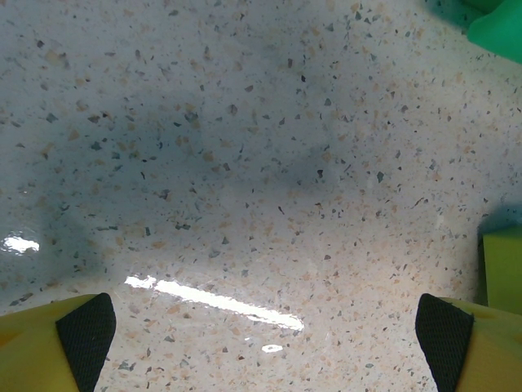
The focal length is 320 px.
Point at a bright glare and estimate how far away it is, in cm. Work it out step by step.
Location: (213, 298)
Opposite edges: (127, 277), (303, 325)
Span in the image = sqrt((303 - 127)**2 + (325 - 277)**2) = 182 px
True span ~ 7.4 cm
Distance from the camera = focal length * true span / span in the image = 320 * 7.4 / 182 = 13.0 cm
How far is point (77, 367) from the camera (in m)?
0.077
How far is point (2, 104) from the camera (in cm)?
8.8
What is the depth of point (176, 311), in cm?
11.7
